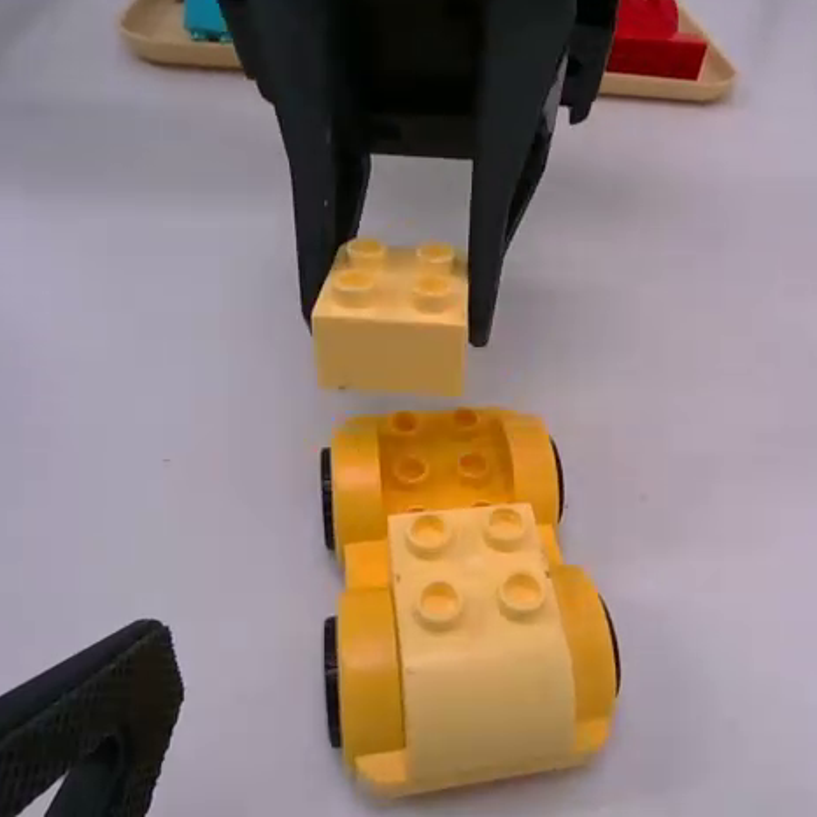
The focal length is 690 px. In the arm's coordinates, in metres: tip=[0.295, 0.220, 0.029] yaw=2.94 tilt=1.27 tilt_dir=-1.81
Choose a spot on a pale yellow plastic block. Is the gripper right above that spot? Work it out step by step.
Pale yellow plastic block: at (484, 675)
Spot straight below the gripper: (479, 760)
Gap right in the picture ≈ 0.001 m
Gap up in the picture ≈ 0.012 m
Picture right, in the arm's axes = (cos(yaw), sin(yaw)) = (cos(2.94), sin(2.94)) = (-0.980, 0.200)
Picture up, in the arm's axes = (-sin(yaw), cos(yaw)) = (-0.200, -0.980)
Move = gap right · picture right + gap up · picture up = 0.001 · (-0.980, 0.200) + 0.012 · (-0.200, -0.980) = (-0.003, -0.012) m
New position = tip + move = (0.295, 0.220) + (-0.003, -0.012) = (0.292, 0.208) m
Length of the move = √((-0.003)² + (-0.012)²) = 0.012 m
Lined up (within 0.02 m)? 0.012 < 0.02, so yes
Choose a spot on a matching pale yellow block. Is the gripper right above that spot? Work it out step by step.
Matching pale yellow block: at (390, 341)
Spot straight below the gripper: (479, 760)
Gap right in the picture ≈ -0.024 m
Gap up in the picture ≈ 0.068 m
Picture right, in the arm's axes = (cos(yaw), sin(yaw)) = (cos(2.94), sin(2.94)) = (-0.980, 0.200)
Picture up, in the arm's axes = (-sin(yaw), cos(yaw)) = (-0.200, -0.980)
Move = gap right · picture right + gap up · picture up = -0.024 · (-0.980, 0.200) + 0.068 · (-0.200, -0.980) = (0.010, -0.071) m
New position = tip + move = (0.295, 0.220) + (0.010, -0.071) = (0.305, 0.149) m
Length of the move = √(0.010² + (-0.071)²) = 0.072 m
Lined up (within 0.02 m)? 0.072 ≥ 0.02, so no
